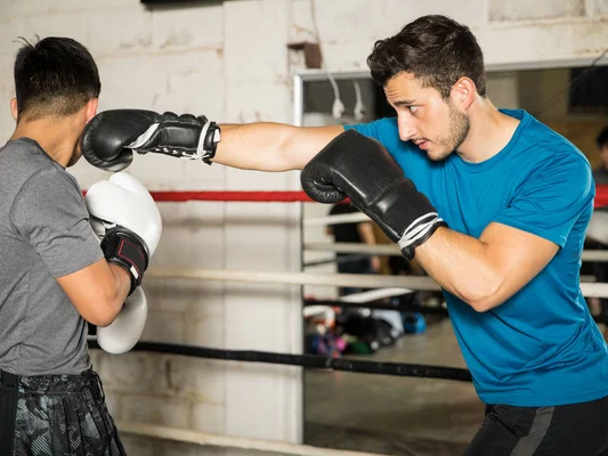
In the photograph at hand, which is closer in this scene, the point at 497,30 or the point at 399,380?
the point at 497,30

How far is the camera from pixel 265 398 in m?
3.02

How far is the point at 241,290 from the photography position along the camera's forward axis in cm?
304

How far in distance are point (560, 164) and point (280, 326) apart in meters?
1.74

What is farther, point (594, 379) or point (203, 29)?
point (203, 29)

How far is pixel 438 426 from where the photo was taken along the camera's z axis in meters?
3.75

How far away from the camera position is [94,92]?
1.57 meters

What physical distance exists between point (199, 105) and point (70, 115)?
5.17 feet

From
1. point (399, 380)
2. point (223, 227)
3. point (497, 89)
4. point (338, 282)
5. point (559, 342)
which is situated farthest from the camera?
point (497, 89)

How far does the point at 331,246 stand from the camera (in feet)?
11.4

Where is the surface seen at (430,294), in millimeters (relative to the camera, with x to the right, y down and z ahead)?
(1207, 636, 7165)

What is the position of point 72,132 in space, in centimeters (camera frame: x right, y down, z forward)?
(-49, -20, 156)

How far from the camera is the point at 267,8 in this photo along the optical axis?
2940mm

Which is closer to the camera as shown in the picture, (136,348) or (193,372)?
(136,348)

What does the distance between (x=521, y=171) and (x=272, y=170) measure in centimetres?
63

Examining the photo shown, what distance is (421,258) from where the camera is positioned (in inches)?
53.8

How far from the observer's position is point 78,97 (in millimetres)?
1534

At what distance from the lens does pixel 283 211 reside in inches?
118

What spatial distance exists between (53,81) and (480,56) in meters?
0.86

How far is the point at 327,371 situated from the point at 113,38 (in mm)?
2703

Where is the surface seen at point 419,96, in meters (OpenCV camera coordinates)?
(0.23, -0.26, 1.48)

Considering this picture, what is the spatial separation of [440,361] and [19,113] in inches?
162

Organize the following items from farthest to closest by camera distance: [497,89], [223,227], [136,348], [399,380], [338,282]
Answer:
[497,89] → [399,380] → [223,227] → [136,348] → [338,282]
